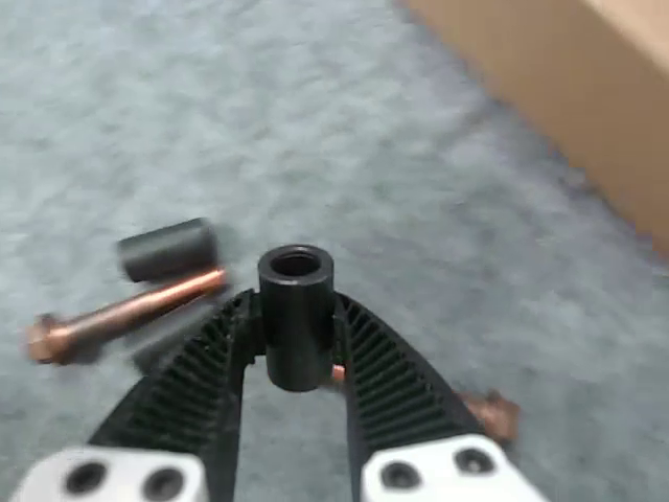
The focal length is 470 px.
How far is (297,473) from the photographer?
17.4 centimetres

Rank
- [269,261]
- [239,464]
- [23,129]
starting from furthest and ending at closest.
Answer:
[23,129]
[239,464]
[269,261]

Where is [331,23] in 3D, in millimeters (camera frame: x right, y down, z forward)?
(2, -103, 223)

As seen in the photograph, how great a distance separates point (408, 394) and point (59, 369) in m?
0.160

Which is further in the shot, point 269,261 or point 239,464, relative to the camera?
point 239,464

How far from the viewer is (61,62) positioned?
0.229 metres

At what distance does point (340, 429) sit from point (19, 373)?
0.132 metres

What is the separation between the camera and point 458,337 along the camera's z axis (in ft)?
0.594

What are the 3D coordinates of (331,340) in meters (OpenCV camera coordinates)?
(0.001, 0.026, 0.129)

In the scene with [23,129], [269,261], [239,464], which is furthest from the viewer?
[23,129]

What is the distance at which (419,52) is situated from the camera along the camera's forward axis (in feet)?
0.694

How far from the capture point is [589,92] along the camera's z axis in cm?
17.9

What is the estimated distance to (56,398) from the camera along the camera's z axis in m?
0.190

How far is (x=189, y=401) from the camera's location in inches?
3.66

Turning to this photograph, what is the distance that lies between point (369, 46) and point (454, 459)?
0.187 meters

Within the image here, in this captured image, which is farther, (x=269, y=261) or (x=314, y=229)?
(x=314, y=229)

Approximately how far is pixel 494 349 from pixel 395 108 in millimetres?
109

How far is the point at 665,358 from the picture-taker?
0.176 metres

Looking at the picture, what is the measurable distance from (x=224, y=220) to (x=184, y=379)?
0.115 meters

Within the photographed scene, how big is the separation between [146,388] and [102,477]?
0.072ft

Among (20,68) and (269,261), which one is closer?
(269,261)

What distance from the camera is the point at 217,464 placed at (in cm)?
8.3

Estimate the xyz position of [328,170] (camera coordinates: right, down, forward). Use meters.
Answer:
(0.001, -0.032, 0.205)
